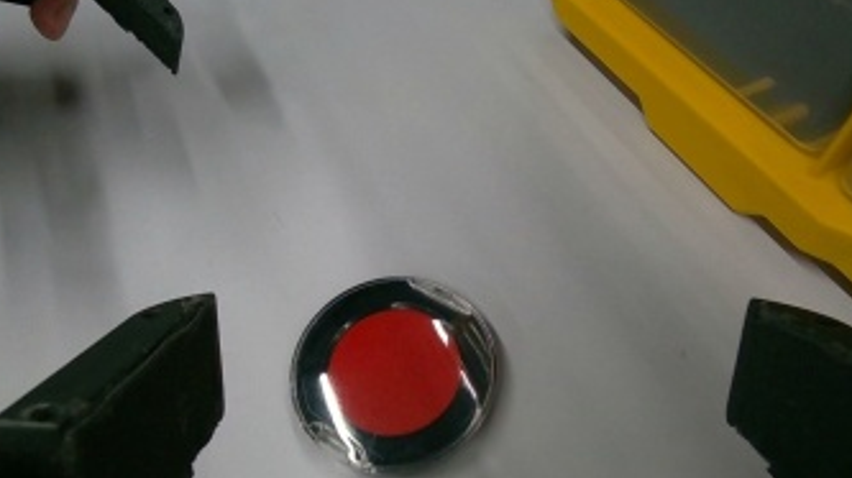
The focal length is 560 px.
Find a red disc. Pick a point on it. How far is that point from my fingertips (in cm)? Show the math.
Where the fingertips would meet: at (462, 316), depth ≈ 11.2 cm
Red disc: at (395, 361), depth ≈ 16.6 cm
Ahead = object depth - fingertip depth = 16.6 - 11.2 = 5.4 cm
Right of the fingertips ≈ -1.6 cm
Down from the fingertips ≈ 1.8 cm
Distance = √(ahead² + right² + down²) = √(5.4² + (-1.6)² + 1.8²) = 5.9 cm
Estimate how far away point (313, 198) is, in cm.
21.5
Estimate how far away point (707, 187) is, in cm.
19.8
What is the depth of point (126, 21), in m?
0.202
